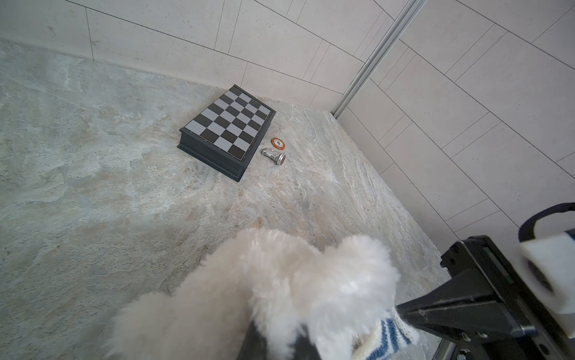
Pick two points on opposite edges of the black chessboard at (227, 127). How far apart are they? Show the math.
Physical size ≈ 12.4 cm
Edges: (201, 112), (257, 145)
Size in pixels = √((257 - 201)² + (145 - 112)²) = 65 px
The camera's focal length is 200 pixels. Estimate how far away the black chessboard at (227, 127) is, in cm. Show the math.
Depth = focal length · physical size / size in pixels = 200 · 12.4 / 65 = 38.2 cm
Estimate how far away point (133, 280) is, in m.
0.229
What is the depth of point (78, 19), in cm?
36.7
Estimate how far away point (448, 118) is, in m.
0.613
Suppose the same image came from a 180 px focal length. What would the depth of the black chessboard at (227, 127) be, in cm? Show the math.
Depth = focal length · physical size / size in pixels = 180 · 12.4 / 65 = 34.3 cm
